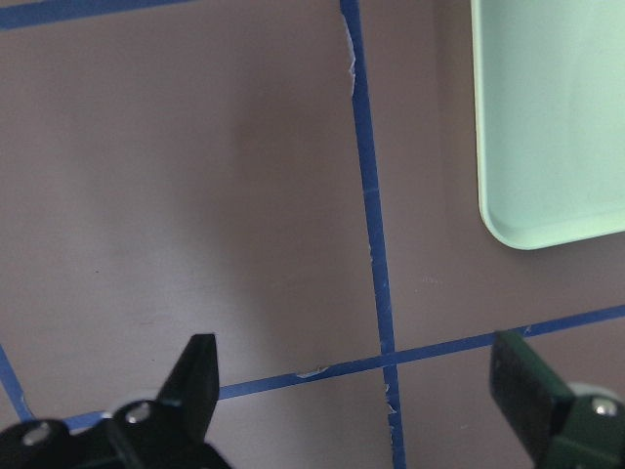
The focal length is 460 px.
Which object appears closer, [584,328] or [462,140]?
[462,140]

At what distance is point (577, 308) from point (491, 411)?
99 mm

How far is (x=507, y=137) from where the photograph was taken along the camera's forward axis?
27.0 centimetres

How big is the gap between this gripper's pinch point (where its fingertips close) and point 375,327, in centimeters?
14.9

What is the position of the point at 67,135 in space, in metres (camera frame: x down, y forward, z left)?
(-0.052, 0.242, 0.134)

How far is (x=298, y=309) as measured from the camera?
0.292 meters

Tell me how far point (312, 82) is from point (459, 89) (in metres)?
0.084

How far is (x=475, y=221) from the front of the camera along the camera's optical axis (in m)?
0.287

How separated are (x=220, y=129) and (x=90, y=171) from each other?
74 mm

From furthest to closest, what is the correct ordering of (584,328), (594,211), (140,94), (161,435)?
(584,328), (594,211), (140,94), (161,435)

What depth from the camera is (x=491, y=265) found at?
0.982 ft

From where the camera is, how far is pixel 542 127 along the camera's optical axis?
0.271 meters

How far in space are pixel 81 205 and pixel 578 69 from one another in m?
0.293

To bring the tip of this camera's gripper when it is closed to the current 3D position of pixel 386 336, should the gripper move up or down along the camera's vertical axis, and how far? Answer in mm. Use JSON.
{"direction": "down", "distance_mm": 31}

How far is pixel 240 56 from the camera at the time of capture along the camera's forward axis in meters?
0.240

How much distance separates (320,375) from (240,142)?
0.539ft

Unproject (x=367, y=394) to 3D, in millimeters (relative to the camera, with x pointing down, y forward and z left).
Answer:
(113, 321, -33)

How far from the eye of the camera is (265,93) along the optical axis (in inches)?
9.72

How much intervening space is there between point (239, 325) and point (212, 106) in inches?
5.33

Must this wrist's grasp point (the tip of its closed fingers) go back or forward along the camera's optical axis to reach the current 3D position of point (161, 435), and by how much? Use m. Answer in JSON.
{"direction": "back", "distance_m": 0.067}

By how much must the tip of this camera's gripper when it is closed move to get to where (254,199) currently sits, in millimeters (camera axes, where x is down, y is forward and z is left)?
(-58, 106, 50)

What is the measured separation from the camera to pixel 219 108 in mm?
247

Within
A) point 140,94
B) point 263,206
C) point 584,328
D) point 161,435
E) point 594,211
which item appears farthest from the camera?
point 584,328

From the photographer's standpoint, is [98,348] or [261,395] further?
[261,395]

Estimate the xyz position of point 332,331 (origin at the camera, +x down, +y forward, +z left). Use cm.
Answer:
(6.5, 30.1, -0.8)

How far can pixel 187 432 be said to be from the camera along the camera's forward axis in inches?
4.29

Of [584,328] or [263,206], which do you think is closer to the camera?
[263,206]
